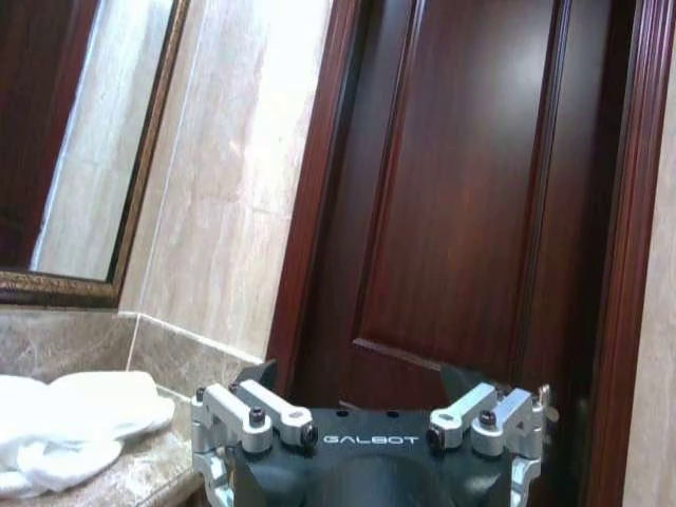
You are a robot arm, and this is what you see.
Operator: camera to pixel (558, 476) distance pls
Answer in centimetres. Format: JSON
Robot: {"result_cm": 81.0}
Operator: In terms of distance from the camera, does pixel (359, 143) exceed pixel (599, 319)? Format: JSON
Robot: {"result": true}
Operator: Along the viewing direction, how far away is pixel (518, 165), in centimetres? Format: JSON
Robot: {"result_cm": 93.2}
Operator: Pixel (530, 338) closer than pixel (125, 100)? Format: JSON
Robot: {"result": true}
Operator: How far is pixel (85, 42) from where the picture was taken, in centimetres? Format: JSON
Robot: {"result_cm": 106.2}
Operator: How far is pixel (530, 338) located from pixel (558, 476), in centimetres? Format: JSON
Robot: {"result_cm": 24.6}
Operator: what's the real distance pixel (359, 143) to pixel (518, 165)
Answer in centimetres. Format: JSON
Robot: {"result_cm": 43.9}
